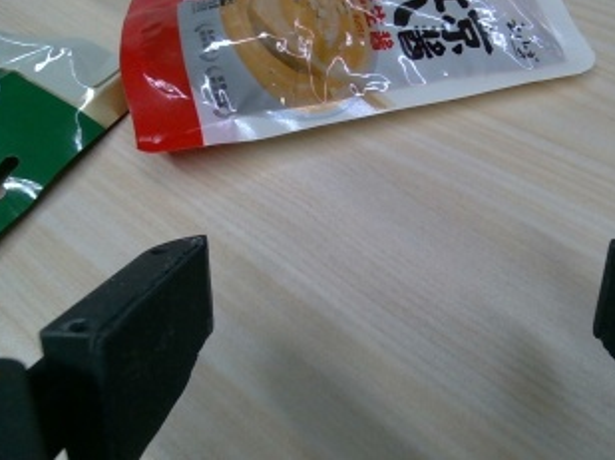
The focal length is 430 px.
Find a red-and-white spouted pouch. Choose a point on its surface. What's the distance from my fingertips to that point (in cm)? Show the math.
Where the fingertips would meet: at (393, 246), depth ≈ 11.2 cm
Red-and-white spouted pouch: at (259, 60), depth ≈ 14.3 cm
Ahead = object depth - fingertip depth = 14.3 - 11.2 = 3.1 cm
Right of the fingertips ≈ -4.2 cm
Down from the fingertips ≈ -6.0 cm
Straight-line distance = √(ahead² + right² + down²) = √(3.1² + (-4.2)² + (-6.0)²) = 8.0 cm
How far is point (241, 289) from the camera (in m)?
0.122
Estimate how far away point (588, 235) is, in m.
0.129
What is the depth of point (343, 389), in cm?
10.8
